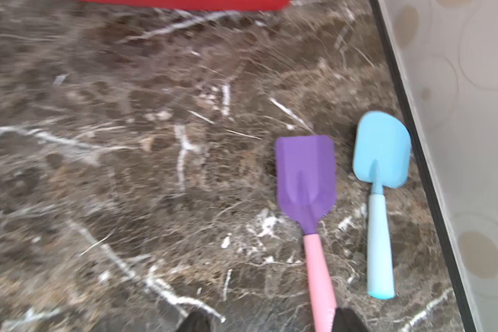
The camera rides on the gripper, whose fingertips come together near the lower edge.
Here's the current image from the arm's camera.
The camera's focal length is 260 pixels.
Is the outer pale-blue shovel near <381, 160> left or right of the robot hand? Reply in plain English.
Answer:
For alignment with the outer pale-blue shovel near <381, 160>, the direction of travel is right.
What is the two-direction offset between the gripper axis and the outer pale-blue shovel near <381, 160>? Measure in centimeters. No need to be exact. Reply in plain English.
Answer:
To center the outer pale-blue shovel near <381, 160> on the tool axis, the gripper moves 13 centimeters to the right and 3 centimeters down.
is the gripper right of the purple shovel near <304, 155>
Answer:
No.
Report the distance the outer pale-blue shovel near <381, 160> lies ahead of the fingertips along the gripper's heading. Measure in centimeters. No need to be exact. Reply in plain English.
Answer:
Along the tool axis, the outer pale-blue shovel near <381, 160> sits beyond the tool tip by 22 centimeters.
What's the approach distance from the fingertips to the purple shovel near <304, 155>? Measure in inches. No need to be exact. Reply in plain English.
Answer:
The remaining forward travel before the fingers are even with the purple shovel near <304, 155> is 8 inches.
